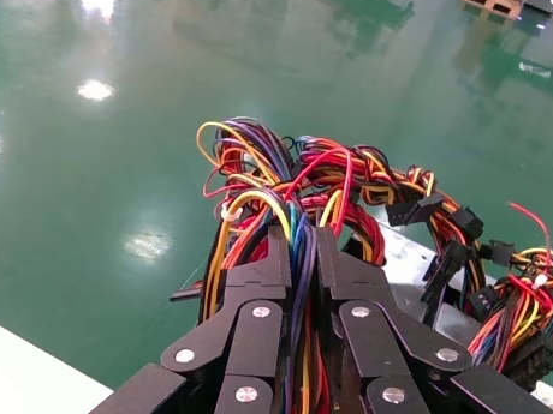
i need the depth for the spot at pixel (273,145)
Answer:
29.6 centimetres
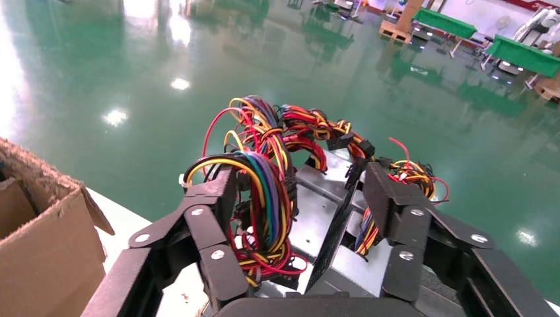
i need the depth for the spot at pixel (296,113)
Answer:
31.6 centimetres
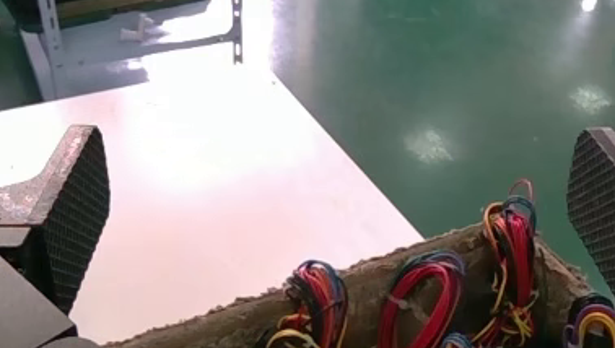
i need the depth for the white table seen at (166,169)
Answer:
88.7 centimetres
